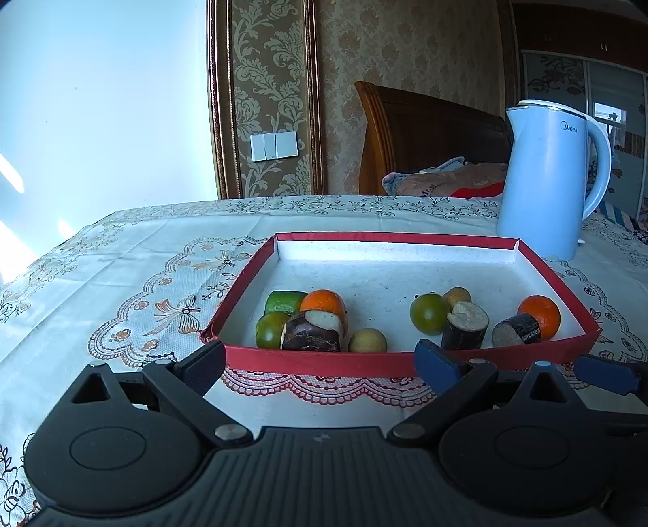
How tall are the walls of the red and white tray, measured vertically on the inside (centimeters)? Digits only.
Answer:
3.1
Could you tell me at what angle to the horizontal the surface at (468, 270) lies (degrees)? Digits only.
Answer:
2
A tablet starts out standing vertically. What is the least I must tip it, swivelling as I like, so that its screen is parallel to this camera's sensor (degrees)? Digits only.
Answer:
27
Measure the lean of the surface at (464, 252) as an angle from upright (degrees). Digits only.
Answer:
14
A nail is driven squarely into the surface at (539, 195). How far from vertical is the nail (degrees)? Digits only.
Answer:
81
